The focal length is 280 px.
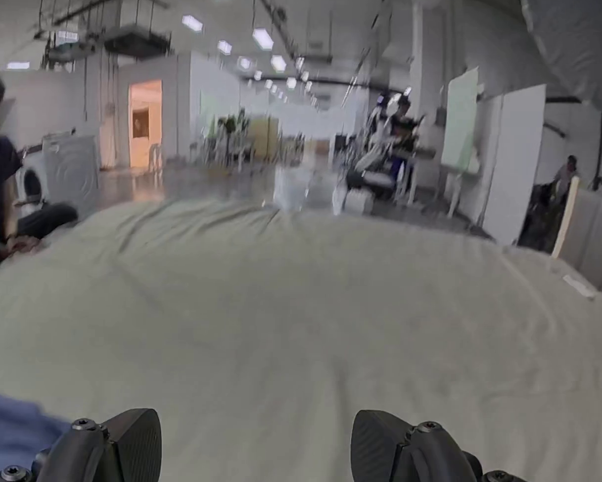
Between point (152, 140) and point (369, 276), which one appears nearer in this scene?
point (369, 276)

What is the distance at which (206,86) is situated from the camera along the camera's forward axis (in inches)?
244.02

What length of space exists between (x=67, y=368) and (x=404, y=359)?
0.440m

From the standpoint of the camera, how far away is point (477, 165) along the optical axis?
10.858 ft

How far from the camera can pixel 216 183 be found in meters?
4.633

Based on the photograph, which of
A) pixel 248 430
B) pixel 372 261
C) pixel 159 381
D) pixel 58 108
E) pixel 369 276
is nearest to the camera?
pixel 248 430

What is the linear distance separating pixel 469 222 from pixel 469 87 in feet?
6.834

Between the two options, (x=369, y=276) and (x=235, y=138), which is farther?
(x=235, y=138)

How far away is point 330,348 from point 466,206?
446.7cm

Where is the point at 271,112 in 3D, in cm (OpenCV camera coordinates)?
(-66.4, -333.2, 686.8)

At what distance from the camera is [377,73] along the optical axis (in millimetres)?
6385

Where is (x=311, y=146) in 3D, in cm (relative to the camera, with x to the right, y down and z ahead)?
(30.2, -236.3, 687.5)

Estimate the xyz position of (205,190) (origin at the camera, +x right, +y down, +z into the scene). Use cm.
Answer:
(-140.9, -78.1, 404.1)

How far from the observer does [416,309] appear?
1.588 feet

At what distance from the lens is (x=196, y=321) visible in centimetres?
36.5

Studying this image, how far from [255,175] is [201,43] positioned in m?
4.098

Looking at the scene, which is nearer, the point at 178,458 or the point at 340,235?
the point at 178,458

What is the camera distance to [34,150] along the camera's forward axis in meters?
1.586

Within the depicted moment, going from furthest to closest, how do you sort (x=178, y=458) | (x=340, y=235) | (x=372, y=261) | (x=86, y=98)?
1. (x=86, y=98)
2. (x=340, y=235)
3. (x=372, y=261)
4. (x=178, y=458)

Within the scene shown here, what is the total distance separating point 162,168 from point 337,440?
6.704m

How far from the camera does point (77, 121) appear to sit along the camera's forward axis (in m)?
5.177

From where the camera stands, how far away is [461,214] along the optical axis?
4.137 meters

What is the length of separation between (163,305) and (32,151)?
252.0 centimetres
